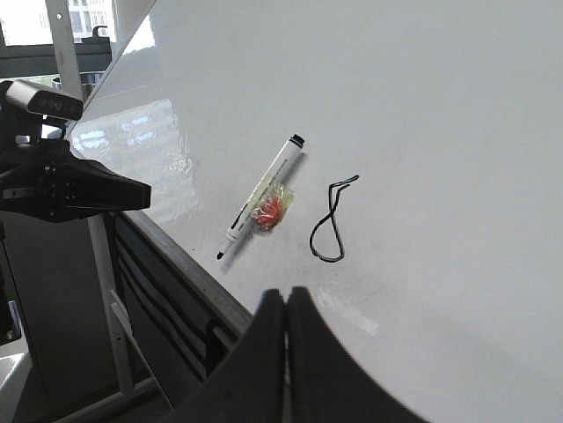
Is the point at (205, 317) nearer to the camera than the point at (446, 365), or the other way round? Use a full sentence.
Depth-wise, of the point at (446, 365) and the point at (205, 317), the nearer is the point at (446, 365).
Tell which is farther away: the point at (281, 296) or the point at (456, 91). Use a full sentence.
Comparing the point at (281, 296) with the point at (456, 91), the object at greater depth is the point at (456, 91).
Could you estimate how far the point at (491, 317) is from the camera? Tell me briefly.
The point at (491, 317) sits 25.9 centimeters from the camera.
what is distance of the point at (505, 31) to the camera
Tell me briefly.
The point at (505, 31) sits 32.9 centimeters from the camera.
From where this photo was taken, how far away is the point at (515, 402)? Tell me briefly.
The point at (515, 402) is at a depth of 23.4 centimeters.
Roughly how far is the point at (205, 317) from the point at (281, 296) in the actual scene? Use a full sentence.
The Euclidean distance from the point at (205, 317) to the point at (281, 296) measures 34.7 centimeters.
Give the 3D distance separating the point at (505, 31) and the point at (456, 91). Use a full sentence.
The estimated distance from the point at (456, 91) to the point at (505, 31) is 5.5 centimeters.
